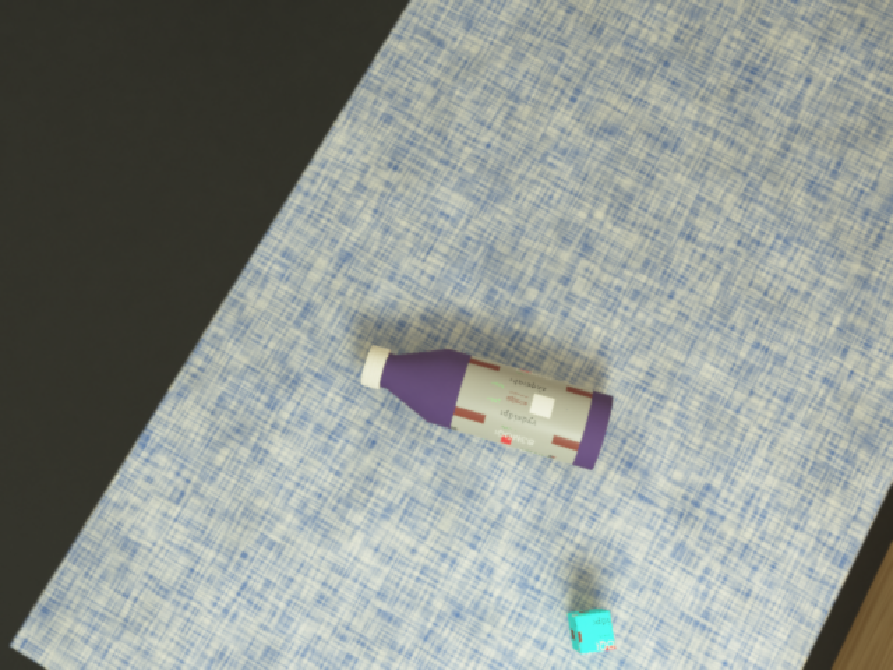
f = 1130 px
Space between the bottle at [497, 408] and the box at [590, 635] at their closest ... 9.6 centimeters
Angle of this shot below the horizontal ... 78°
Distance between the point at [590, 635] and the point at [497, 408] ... 16.4 centimeters
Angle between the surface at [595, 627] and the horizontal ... 0°
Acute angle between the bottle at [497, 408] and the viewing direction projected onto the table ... 71°
